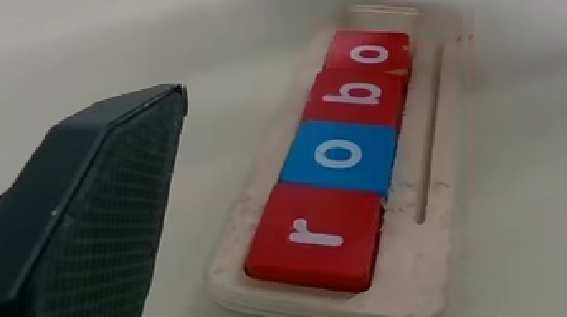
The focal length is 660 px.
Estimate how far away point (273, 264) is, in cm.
17.9
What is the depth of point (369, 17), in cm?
31.5
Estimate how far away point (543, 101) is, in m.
0.27
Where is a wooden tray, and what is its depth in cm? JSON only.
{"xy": [404, 302], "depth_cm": 17.6}
